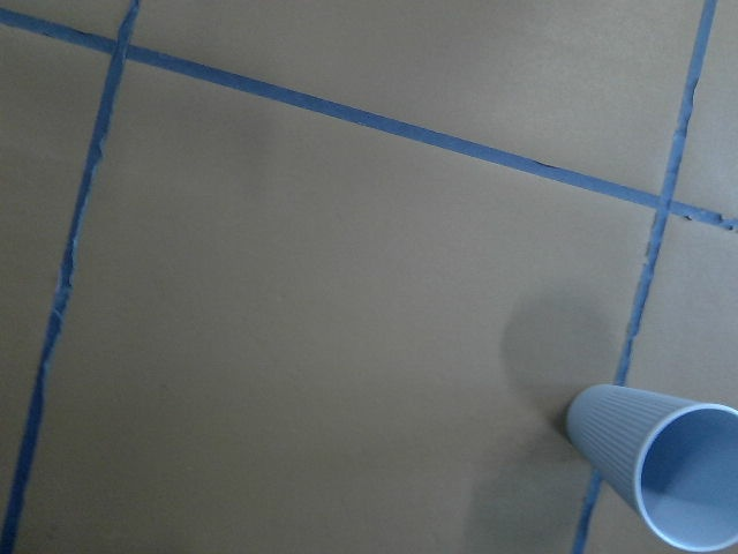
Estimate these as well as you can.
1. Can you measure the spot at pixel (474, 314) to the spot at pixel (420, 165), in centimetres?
11.3 centimetres
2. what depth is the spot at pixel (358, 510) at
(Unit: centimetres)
It's 38.3 centimetres away.
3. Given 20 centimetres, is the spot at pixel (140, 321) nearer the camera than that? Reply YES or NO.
NO
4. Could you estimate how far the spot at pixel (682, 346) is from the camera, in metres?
The camera is 0.405 metres from the spot at pixel (682, 346).
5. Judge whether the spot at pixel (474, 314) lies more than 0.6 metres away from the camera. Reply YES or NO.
NO
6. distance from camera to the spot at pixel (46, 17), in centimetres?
I'd estimate 35.1 centimetres.
